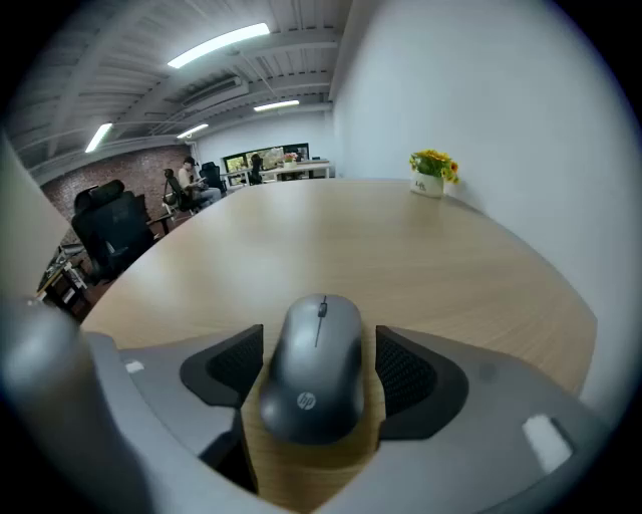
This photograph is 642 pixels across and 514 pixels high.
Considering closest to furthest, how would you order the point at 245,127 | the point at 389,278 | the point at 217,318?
the point at 217,318, the point at 389,278, the point at 245,127

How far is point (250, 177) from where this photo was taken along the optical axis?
4.961m

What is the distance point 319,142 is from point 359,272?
6497mm

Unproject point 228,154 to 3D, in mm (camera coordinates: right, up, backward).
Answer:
(-3657, 3946, -4740)

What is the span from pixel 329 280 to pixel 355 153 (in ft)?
7.711

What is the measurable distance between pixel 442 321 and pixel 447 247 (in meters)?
0.152

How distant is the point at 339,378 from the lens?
0.216 feet

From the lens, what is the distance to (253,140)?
463.6 centimetres

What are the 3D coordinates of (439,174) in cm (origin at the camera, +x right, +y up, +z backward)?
(42.2, 28.5, -41.8)

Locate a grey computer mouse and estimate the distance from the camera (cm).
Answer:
(313, 365), 7.1 cm

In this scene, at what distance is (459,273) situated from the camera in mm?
158

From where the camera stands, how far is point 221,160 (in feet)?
15.778

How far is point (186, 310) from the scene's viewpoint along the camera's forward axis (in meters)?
0.137

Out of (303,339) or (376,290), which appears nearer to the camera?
(303,339)

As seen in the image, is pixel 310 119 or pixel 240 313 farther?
pixel 310 119

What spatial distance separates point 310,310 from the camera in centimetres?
9.9

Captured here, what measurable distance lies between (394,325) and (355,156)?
7.800 feet

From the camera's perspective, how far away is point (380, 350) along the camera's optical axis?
7.6 centimetres
